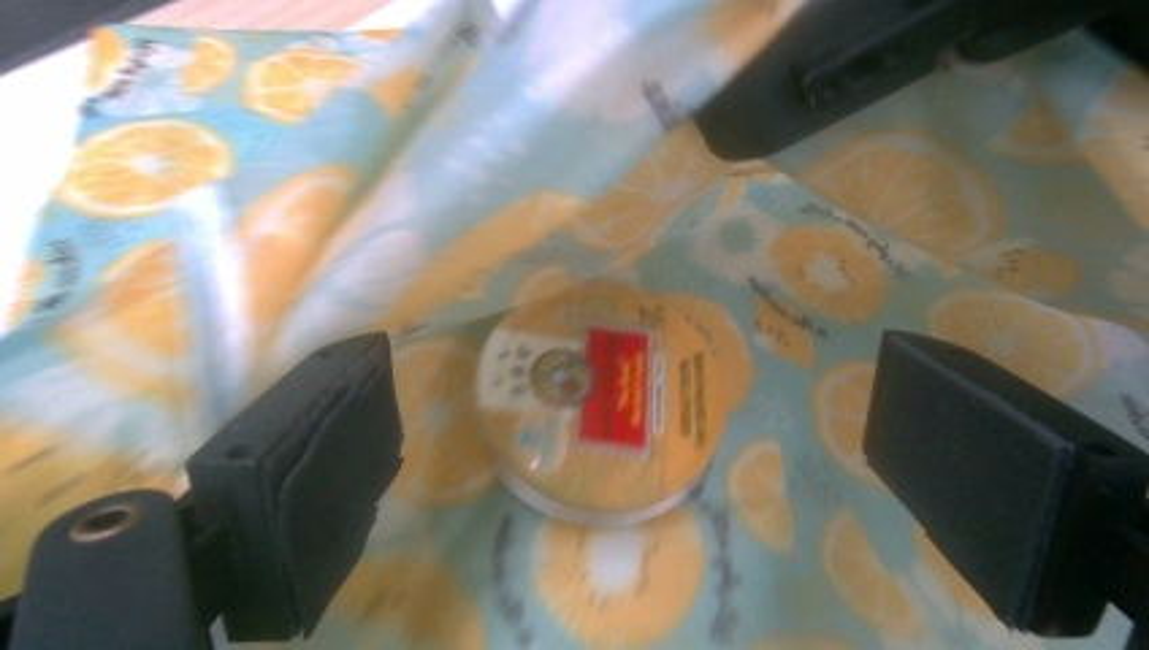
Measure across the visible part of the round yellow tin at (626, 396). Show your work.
Real size ≈ 6.8 cm
Edges: (495, 447), (712, 363)
Size in pixels = √((712 - 495)² + (447 - 363)²) = 233 px
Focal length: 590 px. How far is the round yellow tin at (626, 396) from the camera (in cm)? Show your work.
Depth = focal length × real size / size in pixels = 590 × 6.8 / 233 = 17.2 cm
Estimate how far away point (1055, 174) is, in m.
0.108
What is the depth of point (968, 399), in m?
0.076
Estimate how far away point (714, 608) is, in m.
0.154
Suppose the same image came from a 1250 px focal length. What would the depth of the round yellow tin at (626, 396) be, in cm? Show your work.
Depth = focal length × real size / size in pixels = 1250 × 6.8 / 233 = 36.5 cm
